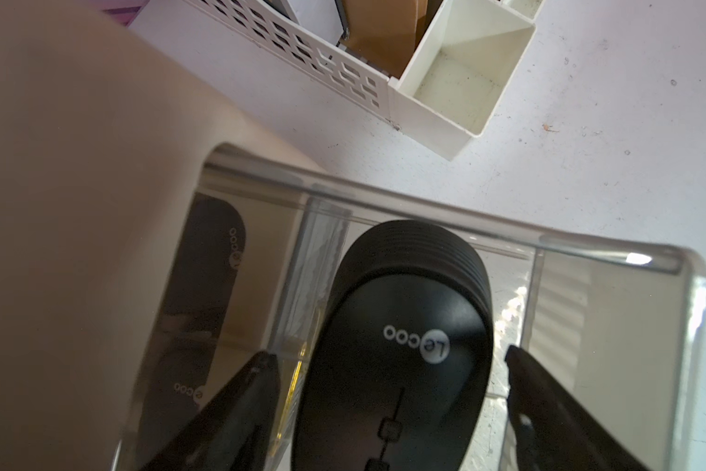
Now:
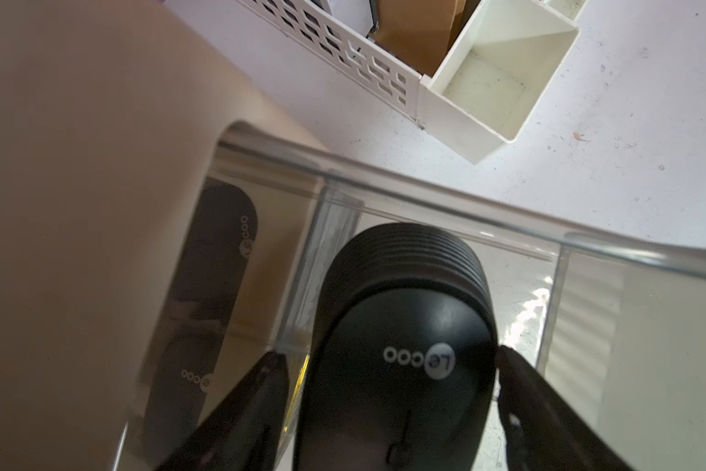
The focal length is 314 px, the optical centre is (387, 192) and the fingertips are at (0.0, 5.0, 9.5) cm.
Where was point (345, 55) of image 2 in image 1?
[316, 62]
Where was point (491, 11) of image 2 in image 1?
[453, 13]
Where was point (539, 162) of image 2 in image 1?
[512, 154]
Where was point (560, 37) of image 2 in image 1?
[519, 34]
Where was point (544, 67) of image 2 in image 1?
[508, 63]
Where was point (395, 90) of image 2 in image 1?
[368, 94]
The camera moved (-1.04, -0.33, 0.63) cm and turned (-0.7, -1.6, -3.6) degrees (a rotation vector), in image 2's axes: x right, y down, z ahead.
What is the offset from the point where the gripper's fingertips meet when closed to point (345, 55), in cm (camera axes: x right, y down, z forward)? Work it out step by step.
Same point in image 1: (316, 62)
Lens distortion: small
With the camera's turn undone = (316, 62) rotated by (0.7, 1.6, 3.6) degrees = (333, 54)
Shift in x = 333 - 345 = -12 px
Pixels from centre = 333 - 387 = -54 px
Depth = (focal length · move right - pixels from centre · move ahead) / shift = (314 · (-1.04) - (-54) · 0.63) / (-12) = (-326.56 - (-34.02)) / (-12) = -292.54 / (-12) = 24.4 cm
Right of the camera ≈ -3.3 cm
Down from the camera ≈ -10.0 cm
Offset = (right, down, depth) - fingertips = (-3.3, -10.0, 24.4) - (0.0, 5.0, 9.5) = (-3.3, -15.0, 14.9) cm
Between the fingers? no
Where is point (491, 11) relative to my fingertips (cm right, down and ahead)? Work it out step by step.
Same point in image 1: (453, 13)
Lens distortion: small
With the camera's turn undone = (453, 13) rotated by (0.7, 1.6, 3.6) degrees = (474, 11)
Shift in x = 474 - 491 = -17 px
Pixels from centre = 474 - 387 = 87 px
Depth = (focal length · move right - pixels from centre · move ahead) / shift = (314 · (-1.04) - 87 · 0.63) / (-17) = (-326.56 - 54.81) / (-17) = -381.37 / (-17) = 22.4 cm
Right of the camera ≈ 7.4 cm
Down from the camera ≈ -12.0 cm
Offset = (right, down, depth) - fingertips = (7.4, -12.0, 22.4) - (0.0, 5.0, 9.5) = (7.4, -17.0, 12.9) cm
Between the fingers? no
